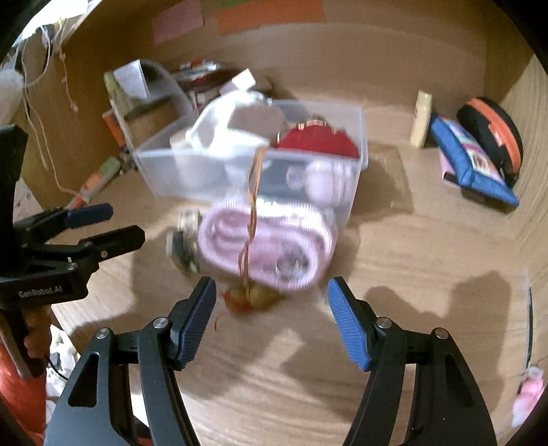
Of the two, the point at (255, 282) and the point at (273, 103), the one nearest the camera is the point at (255, 282).
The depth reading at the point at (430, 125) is 24.9 cm.
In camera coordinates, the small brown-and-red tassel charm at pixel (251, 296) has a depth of 14.2 cm.
